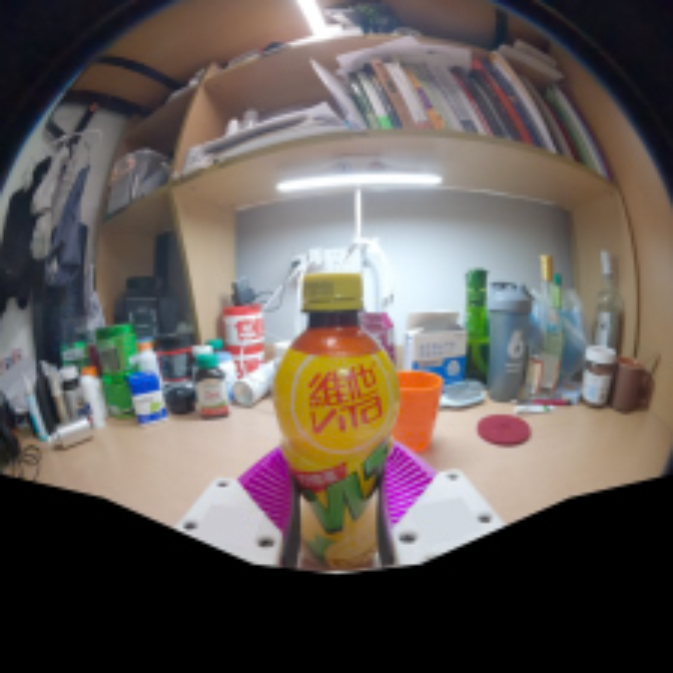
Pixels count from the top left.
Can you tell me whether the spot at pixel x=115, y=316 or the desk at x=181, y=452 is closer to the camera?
The desk at x=181, y=452.
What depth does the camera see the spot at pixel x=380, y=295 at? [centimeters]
72.0 cm.
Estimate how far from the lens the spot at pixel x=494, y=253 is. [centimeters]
65.1 cm.
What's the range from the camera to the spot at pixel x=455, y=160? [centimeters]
36.9 cm.
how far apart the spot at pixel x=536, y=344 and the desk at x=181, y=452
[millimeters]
614 mm.
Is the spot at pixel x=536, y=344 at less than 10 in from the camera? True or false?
False.
